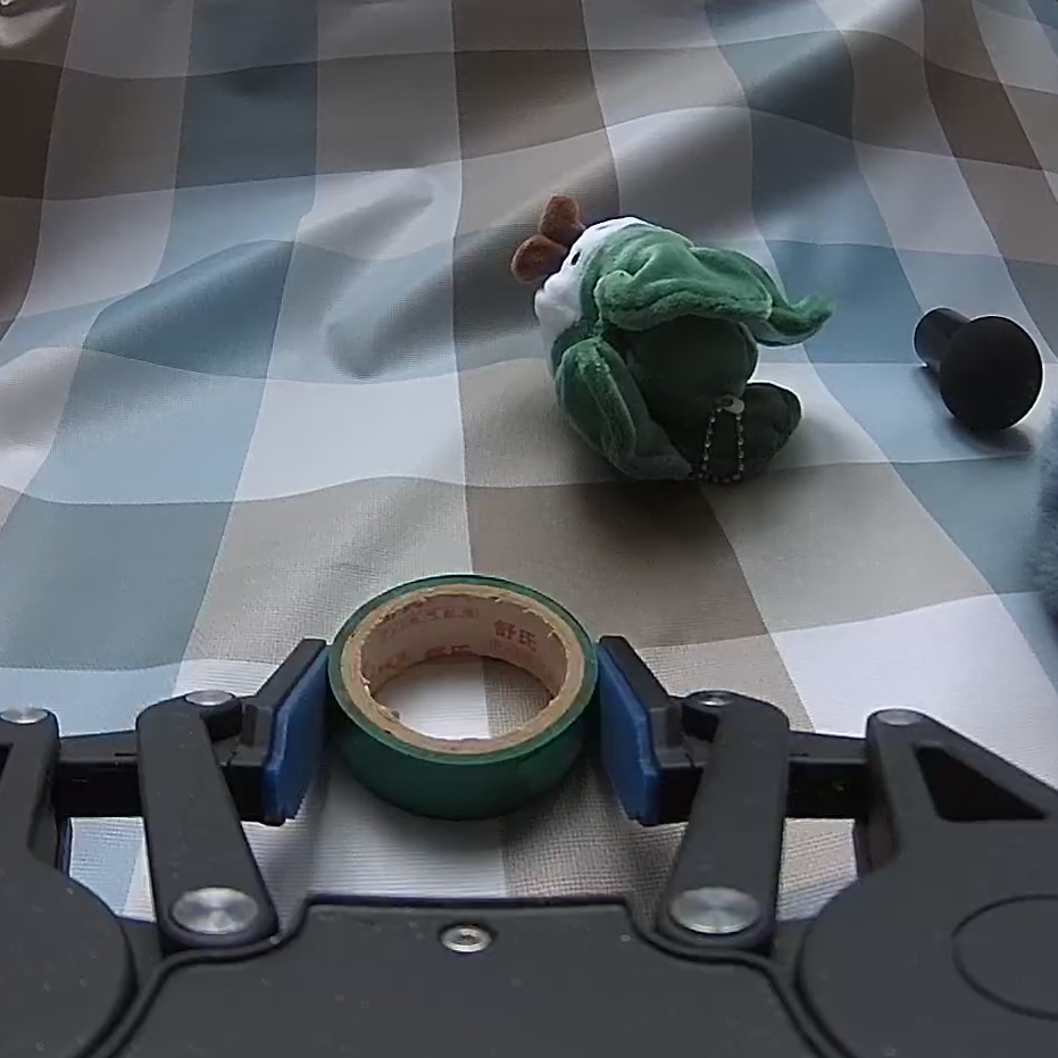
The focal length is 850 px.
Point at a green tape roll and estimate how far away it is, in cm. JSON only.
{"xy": [439, 617], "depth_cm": 15.7}
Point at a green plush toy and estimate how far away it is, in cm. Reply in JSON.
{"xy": [654, 325], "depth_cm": 20.4}
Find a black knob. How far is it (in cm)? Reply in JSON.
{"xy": [988, 366], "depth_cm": 23.0}
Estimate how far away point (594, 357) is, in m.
0.202
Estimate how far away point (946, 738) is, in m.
0.084
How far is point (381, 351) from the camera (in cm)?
27.7
